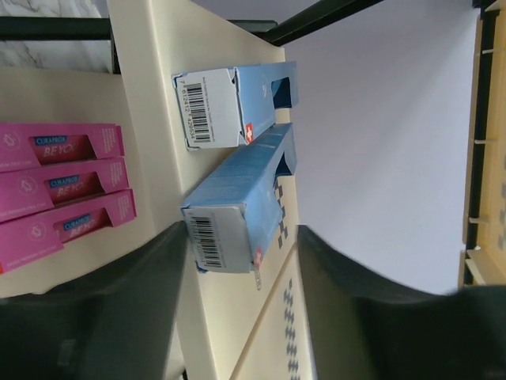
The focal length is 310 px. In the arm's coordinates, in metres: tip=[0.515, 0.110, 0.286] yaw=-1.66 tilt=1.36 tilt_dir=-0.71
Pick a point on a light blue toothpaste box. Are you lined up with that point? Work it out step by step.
Light blue toothpaste box: at (229, 103)
Spot straight below the gripper: (241, 232)
Offset right in the picture ≈ -0.011 m
Offset up in the picture ≈ 0.060 m
Picture right, in the arm's axes = (cos(yaw), sin(yaw)) = (cos(-1.66), sin(-1.66)) = (-0.089, -0.996)
Picture up, in the arm's axes = (-sin(yaw), cos(yaw)) = (0.996, -0.089)
Move = offset right × picture right + offset up × picture up = -0.011 × (-0.089, -0.996) + 0.060 × (0.996, -0.089) = (0.061, 0.006) m
Goal = tip + move = (0.515, 0.110) + (0.061, 0.006) = (0.576, 0.116) m
Length of the move = √(0.061² + 0.006²) = 0.061 m
Lined up (within 0.02 m)? 0.061 ≥ 0.02, so no
